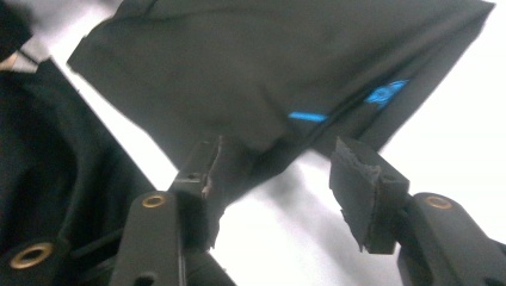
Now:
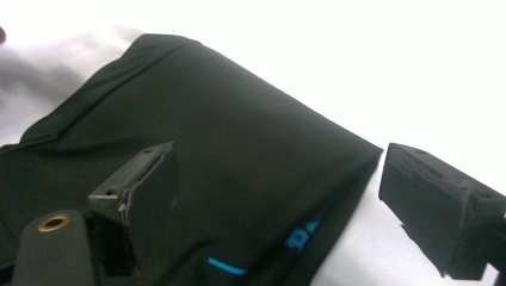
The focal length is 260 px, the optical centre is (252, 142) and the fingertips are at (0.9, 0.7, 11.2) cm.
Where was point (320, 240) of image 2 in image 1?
[408, 95]
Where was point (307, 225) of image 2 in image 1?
[390, 85]
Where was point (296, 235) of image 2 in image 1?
[377, 93]
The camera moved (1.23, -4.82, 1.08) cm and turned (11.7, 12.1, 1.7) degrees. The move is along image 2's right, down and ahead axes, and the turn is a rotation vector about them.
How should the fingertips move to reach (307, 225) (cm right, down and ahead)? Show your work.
Match in image 1: (390, 85)
Lens distortion: small
Without the rotation = (390, 85) rotated by (-11.7, -12.1, -1.7) degrees = (323, 139)
Disparity in y = 139 - 225 = -86 px
Pixels from centre = 139 - 142 = -3 px
Depth = (focal length * move down - pixels from centre * move ahead) / disparity = (260 * (-4.82) - (-3) * 1.08) / (-86) = (-1253.2 - (-3.24)) / (-86) = -1249.96 / (-86) = 14.5 cm
Right of the camera = (x - centre x) * depth / focal length = (307 - 252) * 14.5 / 260 = 3.1 cm
Down from the camera = (y - centre y) * depth / focal length = (225 - 142) * 14.5 / 260 = 4.6 cm
From the fingertips = (right, down, depth) - fingertips = (3.1, 4.6, 14.5) - (0.9, 0.7, 11.2) = (2.2, 3.9, 3.3) cm
Between the fingers? no
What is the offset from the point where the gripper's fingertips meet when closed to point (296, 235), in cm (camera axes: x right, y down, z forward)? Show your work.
Match in image 1: (377, 93)
Lens distortion: small
Without the rotation = (377, 93) rotated by (-11.7, -12.1, -1.7) degrees = (313, 146)
Disparity in y = 146 - 235 = -89 px
Pixels from centre = 146 - 142 = 4 px
Depth = (focal length * move down - pixels from centre * move ahead) / disparity = (260 * (-4.82) - 4 * 1.08) / (-89) = (-1253.2 - 4.32) / (-89) = -1257.52 / (-89) = 14.1 cm
Right of the camera = (x - centre x) * depth / focal length = (296 - 252) * 14.1 / 260 = 2.4 cm
Down from the camera = (y - centre y) * depth / focal length = (235 - 142) * 14.1 / 260 = 5.0 cm
From the fingertips = (right, down, depth) - fingertips = (2.4, 5.0, 14.1) - (0.9, 0.7, 11.2) = (1.5, 4.3, 2.9) cm
Between the fingers? no
